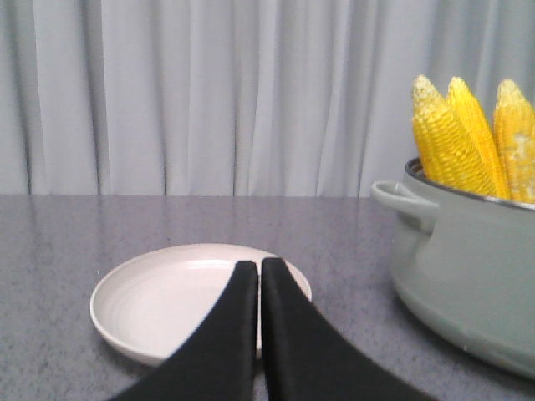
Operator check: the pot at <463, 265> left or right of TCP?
right
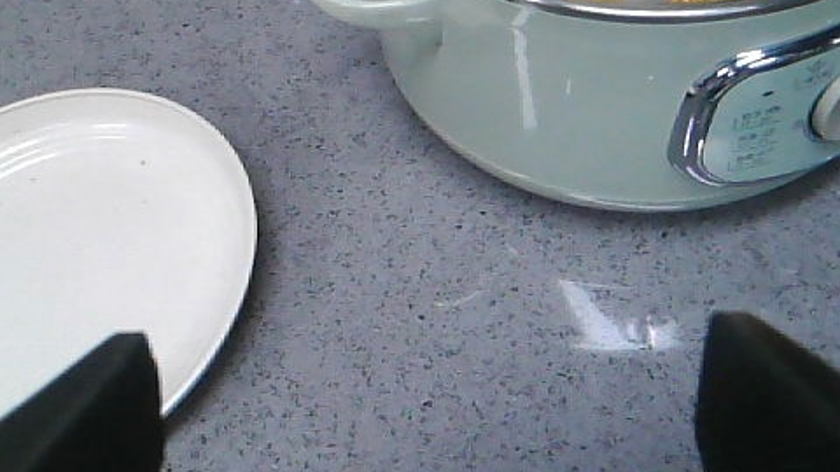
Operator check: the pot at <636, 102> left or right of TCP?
right
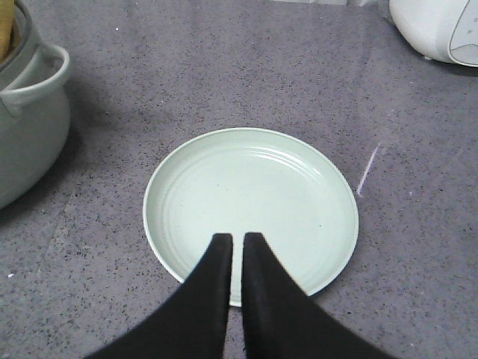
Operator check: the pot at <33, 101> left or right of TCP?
left
